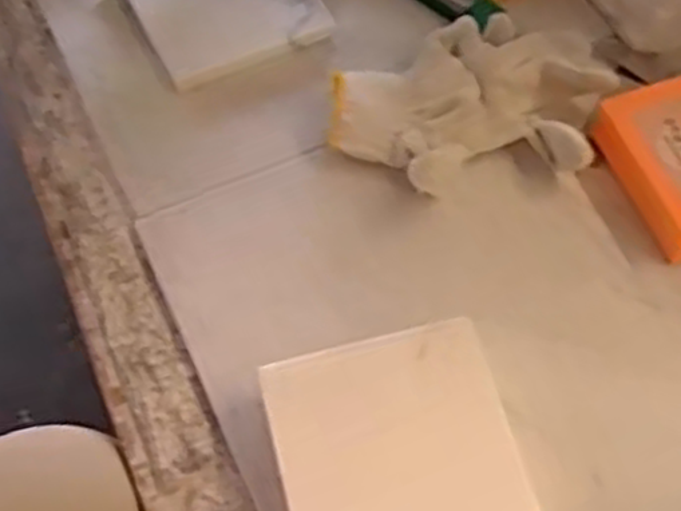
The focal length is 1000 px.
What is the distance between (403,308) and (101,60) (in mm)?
254

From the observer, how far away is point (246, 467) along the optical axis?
48.5 cm

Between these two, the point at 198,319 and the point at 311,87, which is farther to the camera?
the point at 311,87

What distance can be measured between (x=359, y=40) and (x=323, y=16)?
27 millimetres

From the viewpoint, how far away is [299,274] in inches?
20.36

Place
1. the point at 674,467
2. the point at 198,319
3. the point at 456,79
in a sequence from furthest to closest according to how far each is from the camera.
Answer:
the point at 456,79 → the point at 198,319 → the point at 674,467

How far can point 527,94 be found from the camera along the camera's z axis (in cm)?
55.0

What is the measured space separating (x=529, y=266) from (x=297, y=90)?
175 millimetres

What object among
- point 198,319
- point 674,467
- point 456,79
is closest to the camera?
point 674,467

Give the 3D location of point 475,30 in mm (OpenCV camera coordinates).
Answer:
(80, -133, 583)

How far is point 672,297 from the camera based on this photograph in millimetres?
496

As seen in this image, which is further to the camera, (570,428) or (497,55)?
(497,55)

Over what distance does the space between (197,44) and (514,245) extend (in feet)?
0.757

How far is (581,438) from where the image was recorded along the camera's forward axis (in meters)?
0.457

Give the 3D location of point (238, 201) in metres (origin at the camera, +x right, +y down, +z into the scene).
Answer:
(-0.054, -0.030, 0.551)

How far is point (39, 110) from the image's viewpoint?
609 mm

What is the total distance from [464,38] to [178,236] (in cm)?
19.9

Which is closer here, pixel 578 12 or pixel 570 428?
pixel 570 428

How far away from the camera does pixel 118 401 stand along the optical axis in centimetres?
50.7

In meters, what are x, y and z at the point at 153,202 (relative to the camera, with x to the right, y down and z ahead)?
(-0.101, -0.029, 0.555)

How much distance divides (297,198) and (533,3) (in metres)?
0.196

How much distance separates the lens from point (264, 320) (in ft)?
1.655

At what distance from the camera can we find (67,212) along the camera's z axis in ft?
1.864
